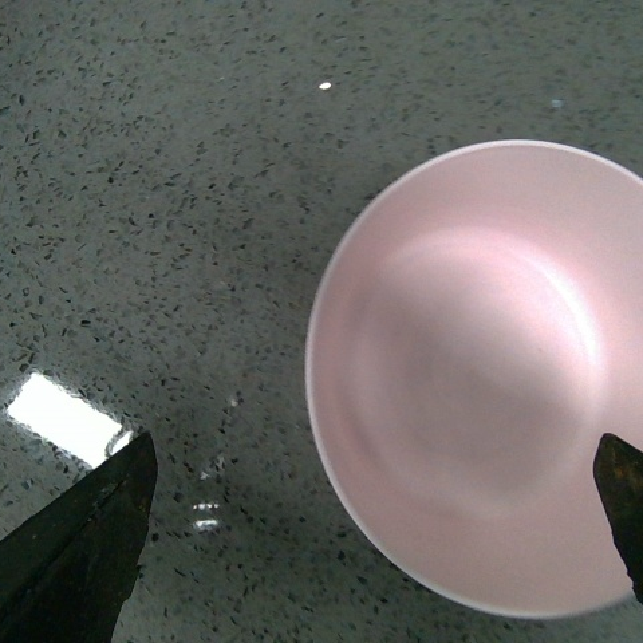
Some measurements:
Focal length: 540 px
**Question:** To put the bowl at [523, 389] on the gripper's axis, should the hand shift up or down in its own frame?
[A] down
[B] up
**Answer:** A

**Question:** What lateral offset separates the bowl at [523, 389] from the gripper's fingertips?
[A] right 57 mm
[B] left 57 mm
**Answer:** A

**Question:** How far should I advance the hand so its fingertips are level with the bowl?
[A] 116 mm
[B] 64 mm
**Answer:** B

